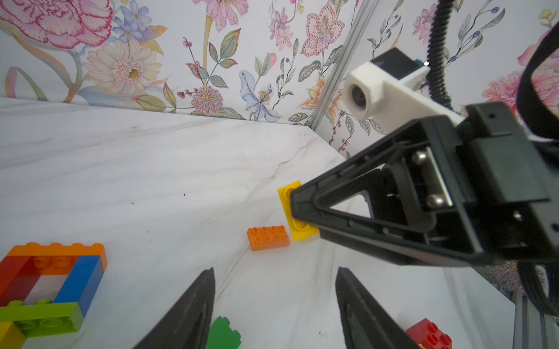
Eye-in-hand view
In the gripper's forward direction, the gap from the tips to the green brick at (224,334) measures four centimetres.
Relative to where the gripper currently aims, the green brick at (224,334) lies five centimetres left and thirteen centimetres down.
